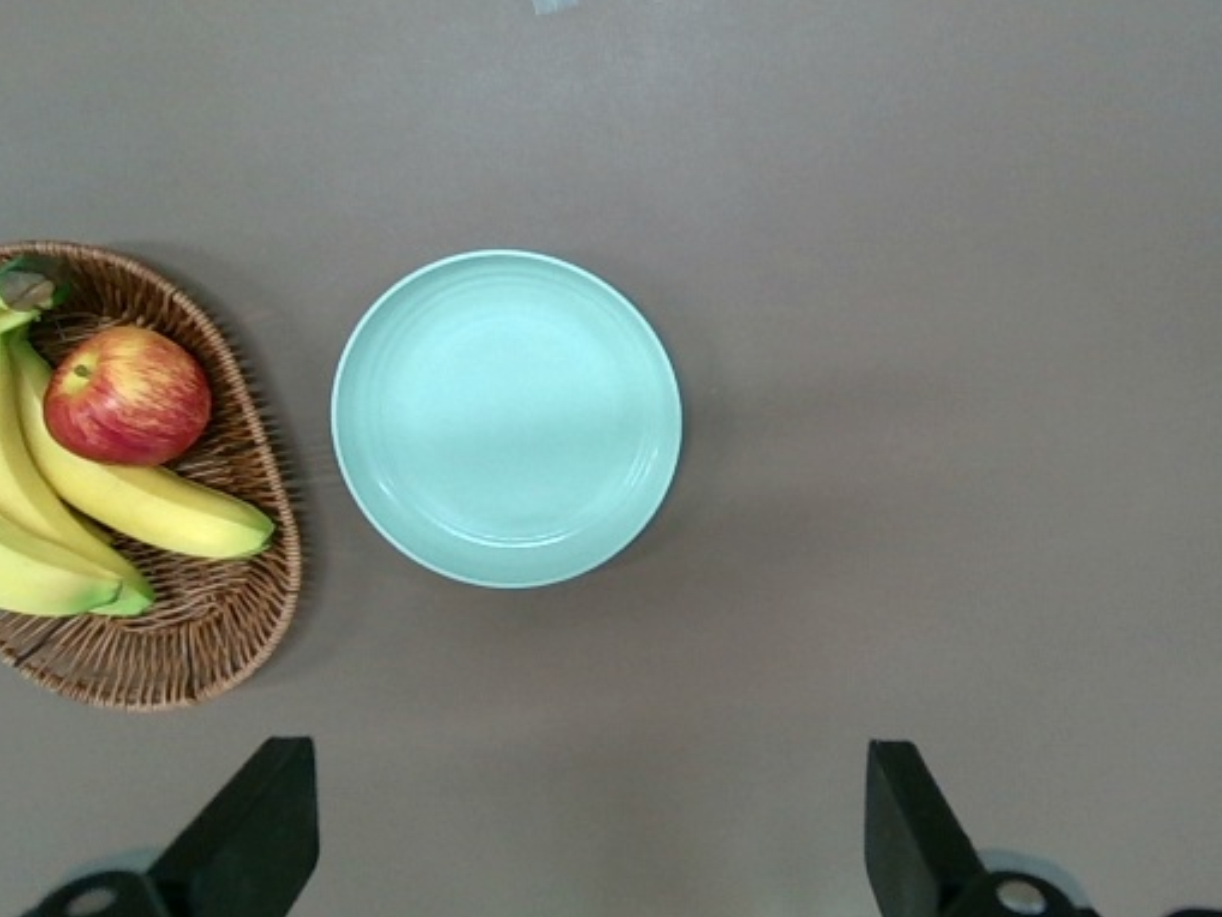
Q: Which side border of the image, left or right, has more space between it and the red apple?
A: right
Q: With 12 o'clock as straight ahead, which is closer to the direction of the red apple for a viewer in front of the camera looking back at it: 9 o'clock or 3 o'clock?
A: 3 o'clock
